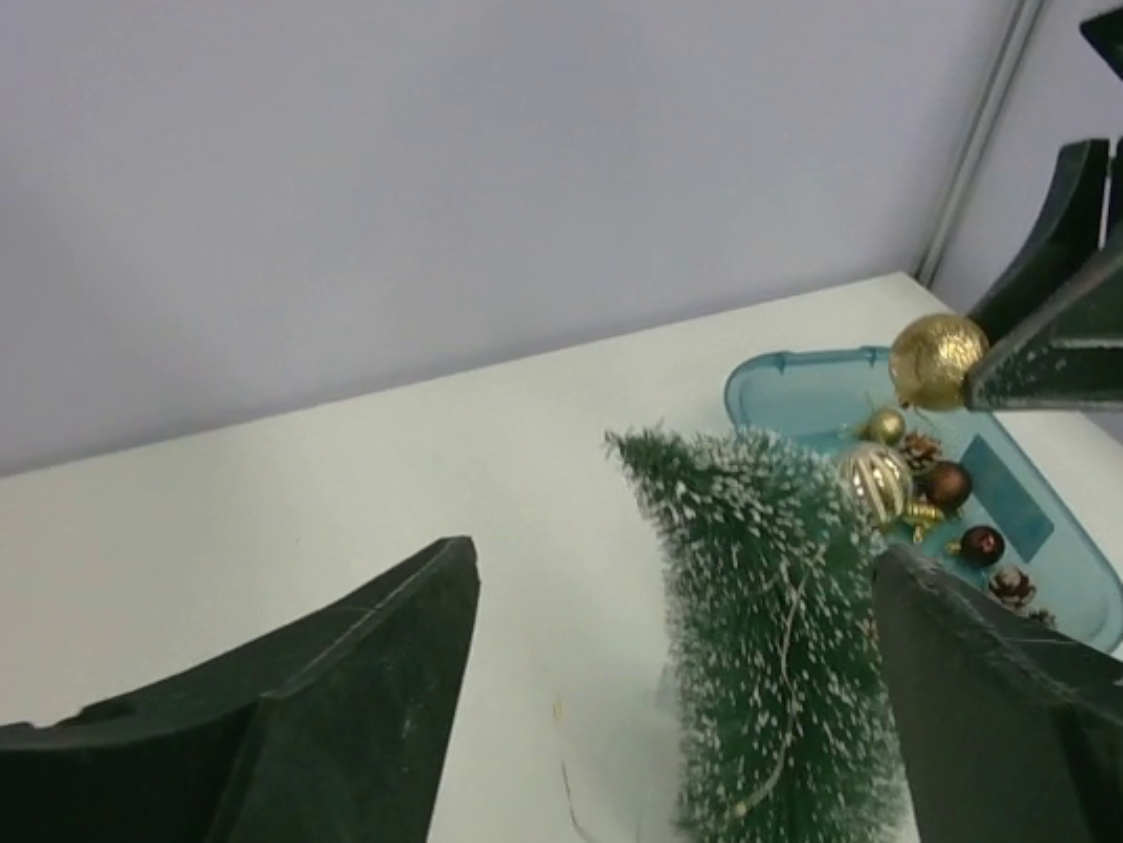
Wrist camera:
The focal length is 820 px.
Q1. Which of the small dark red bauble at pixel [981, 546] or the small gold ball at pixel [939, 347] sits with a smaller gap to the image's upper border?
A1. the small gold ball

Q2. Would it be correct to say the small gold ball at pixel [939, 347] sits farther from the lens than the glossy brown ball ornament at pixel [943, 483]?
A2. no

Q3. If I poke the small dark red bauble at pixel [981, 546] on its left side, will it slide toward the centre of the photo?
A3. no

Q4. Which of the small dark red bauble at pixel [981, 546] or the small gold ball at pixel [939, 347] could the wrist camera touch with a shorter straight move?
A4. the small gold ball

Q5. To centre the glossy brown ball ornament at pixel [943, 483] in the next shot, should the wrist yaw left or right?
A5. right

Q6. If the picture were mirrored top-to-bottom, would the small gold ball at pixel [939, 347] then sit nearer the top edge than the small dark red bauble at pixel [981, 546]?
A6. no

